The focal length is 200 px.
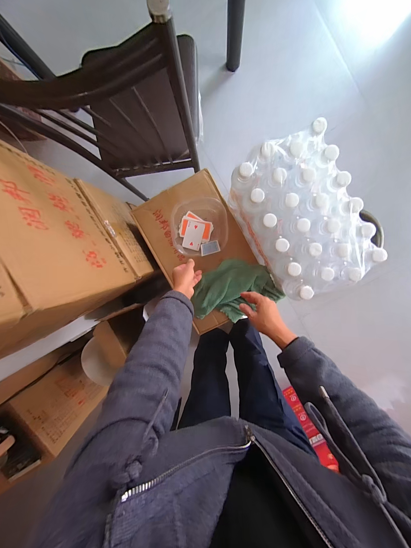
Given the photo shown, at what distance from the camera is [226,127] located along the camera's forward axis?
112.4cm

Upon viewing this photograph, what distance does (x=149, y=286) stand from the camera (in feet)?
3.654

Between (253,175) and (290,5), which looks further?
(290,5)

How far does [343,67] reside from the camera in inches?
39.45

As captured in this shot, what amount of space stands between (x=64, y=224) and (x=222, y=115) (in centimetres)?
110.7

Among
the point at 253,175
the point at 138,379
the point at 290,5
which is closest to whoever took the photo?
the point at 138,379

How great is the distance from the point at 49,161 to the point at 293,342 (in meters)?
1.679

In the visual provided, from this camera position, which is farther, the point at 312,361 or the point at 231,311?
the point at 231,311

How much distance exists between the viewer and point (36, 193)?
13.71 inches

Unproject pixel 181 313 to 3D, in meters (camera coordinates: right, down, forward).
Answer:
(-0.049, 0.081, 0.409)

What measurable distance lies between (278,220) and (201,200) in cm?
24.4

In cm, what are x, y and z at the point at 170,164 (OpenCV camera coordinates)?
(-12.1, -38.4, 70.9)

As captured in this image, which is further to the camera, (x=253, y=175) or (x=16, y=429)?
(x=16, y=429)

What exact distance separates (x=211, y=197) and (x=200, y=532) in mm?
650

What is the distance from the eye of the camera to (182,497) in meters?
0.176

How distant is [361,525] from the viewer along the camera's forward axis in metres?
0.179

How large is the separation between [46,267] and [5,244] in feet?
0.166

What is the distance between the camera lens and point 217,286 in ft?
2.115

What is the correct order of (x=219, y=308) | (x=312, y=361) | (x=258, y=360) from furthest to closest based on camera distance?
(x=258, y=360)
(x=219, y=308)
(x=312, y=361)

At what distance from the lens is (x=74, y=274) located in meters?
0.331

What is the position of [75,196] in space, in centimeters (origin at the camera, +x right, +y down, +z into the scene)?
(-31.4, -18.8, 49.2)

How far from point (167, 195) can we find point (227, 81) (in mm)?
846

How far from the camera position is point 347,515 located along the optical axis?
0.188m
